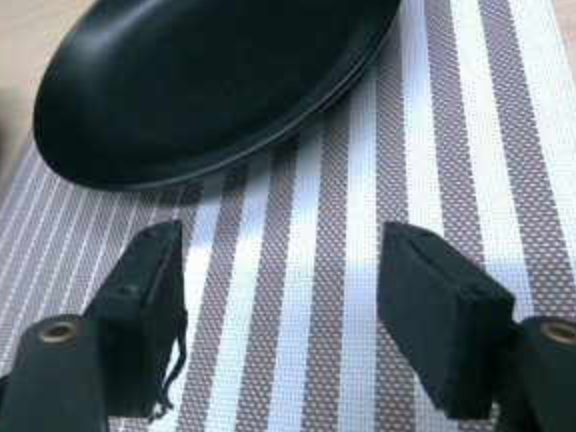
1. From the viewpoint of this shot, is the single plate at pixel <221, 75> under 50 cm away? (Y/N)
Y.
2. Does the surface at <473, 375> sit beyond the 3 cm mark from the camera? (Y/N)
Y.
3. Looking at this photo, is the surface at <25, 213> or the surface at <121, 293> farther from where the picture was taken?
The surface at <25, 213>.
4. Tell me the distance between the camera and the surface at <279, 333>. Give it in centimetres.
15.5 cm.
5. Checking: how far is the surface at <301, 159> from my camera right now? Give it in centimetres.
19.3 cm.
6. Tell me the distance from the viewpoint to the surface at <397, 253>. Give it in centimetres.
9.4 cm.
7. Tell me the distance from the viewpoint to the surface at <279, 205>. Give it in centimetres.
18.3 cm.
